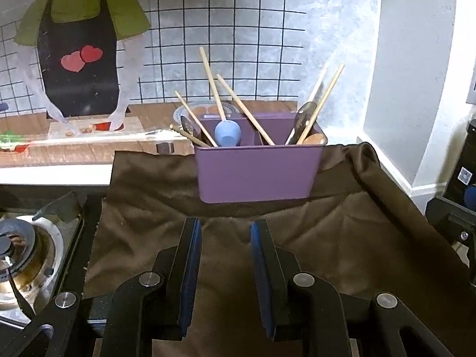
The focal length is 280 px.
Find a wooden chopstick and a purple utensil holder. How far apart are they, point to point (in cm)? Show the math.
Wooden chopstick: pixel (181, 99), depth ≈ 47.7 cm
Purple utensil holder: pixel (249, 172), depth ≈ 39.5 cm
Difference across the image ≈ 16.4 cm
Depth difference = 47.7 − 39.5 = 8.2 cm
Total distance = √(difference across the image² + depth difference²) = √(16.4² + 8.2²) = 18.3 cm
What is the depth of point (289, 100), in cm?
49.4
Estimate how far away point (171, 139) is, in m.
0.507
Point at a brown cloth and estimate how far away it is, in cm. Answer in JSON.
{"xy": [359, 234], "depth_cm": 35.5}
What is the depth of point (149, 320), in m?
0.062
